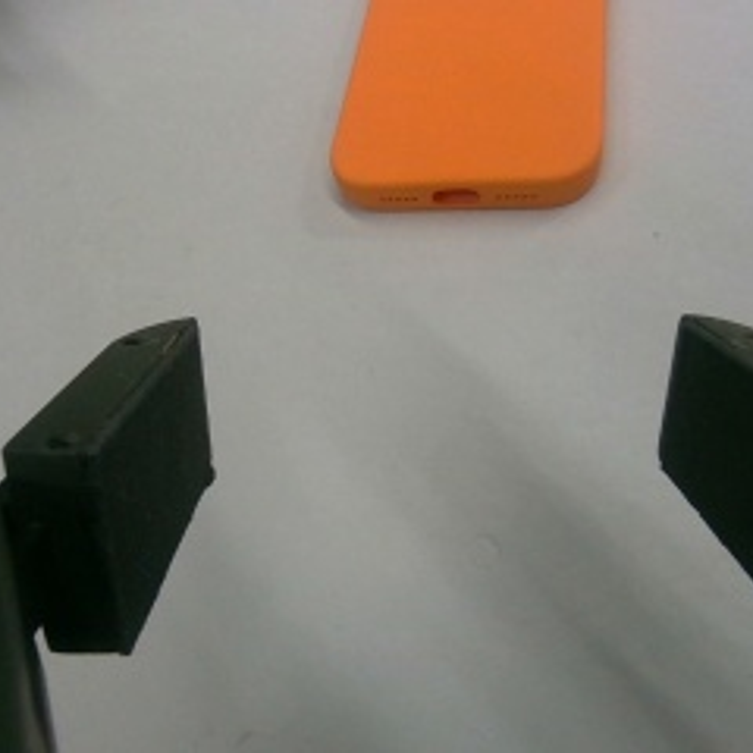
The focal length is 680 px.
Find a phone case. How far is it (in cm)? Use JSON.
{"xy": [469, 123], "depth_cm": 18.5}
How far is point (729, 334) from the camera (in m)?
0.092
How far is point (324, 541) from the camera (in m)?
0.151
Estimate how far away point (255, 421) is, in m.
0.169
